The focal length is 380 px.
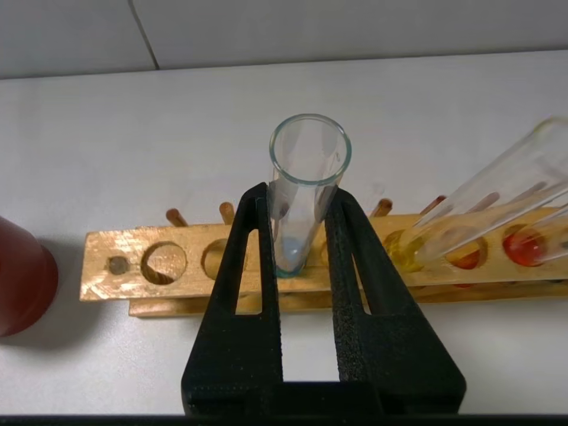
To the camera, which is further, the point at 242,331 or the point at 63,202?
the point at 63,202

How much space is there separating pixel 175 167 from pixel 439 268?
0.213 m

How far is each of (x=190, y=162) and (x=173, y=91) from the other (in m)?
0.077

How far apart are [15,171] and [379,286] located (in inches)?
13.10

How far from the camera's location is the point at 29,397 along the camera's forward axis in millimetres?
243

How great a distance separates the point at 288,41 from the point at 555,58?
9.55 inches

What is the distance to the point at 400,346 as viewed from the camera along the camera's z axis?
2.97 inches

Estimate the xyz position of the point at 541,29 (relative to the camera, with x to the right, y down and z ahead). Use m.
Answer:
(0.222, -0.158, 0.337)

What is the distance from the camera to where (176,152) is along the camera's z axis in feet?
1.029

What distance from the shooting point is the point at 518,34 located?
0.340 m

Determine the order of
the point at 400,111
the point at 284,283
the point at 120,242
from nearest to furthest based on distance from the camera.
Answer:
1. the point at 284,283
2. the point at 120,242
3. the point at 400,111

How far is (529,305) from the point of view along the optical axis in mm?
275

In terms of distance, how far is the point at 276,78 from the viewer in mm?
343

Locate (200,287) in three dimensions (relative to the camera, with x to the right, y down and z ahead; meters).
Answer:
(-0.041, 0.036, 0.184)

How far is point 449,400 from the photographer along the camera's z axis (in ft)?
0.221

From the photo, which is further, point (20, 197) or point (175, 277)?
point (20, 197)

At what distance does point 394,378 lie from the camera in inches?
2.73

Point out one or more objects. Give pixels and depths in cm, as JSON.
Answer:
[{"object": "wooden rack", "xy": [157, 264], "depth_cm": 19.4}]
